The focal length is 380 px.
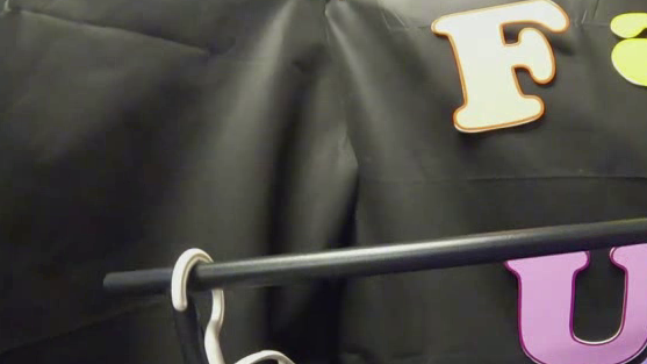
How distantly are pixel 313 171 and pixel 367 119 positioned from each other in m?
0.179

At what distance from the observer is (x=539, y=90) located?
1.880ft

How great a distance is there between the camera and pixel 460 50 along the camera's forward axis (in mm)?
655

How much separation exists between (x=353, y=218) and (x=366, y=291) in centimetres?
15.9

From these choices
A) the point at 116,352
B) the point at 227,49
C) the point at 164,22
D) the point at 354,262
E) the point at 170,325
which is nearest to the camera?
the point at 354,262

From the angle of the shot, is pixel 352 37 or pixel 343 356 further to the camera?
pixel 352 37

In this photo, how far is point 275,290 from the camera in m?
0.524

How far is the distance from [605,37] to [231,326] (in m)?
0.851

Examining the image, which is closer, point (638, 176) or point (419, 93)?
point (638, 176)

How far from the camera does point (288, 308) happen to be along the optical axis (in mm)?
539

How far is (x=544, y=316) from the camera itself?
51.4cm

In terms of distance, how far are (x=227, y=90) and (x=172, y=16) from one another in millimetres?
166

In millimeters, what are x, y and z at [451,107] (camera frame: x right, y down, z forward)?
(227, -165, 652)

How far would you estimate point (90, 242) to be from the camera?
0.336 metres

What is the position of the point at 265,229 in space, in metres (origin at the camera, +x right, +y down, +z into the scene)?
(-0.086, 0.076, 0.537)

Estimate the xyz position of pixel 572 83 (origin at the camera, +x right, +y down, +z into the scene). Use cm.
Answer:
(42.4, -23.1, 54.5)

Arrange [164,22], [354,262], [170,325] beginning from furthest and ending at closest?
[164,22] → [170,325] → [354,262]

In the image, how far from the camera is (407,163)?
26.54 inches

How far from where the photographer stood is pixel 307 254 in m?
0.193

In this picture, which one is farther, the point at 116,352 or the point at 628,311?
the point at 628,311

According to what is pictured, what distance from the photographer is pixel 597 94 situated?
51.8 cm

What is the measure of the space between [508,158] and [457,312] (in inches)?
12.78

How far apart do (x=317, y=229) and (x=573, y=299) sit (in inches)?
18.24
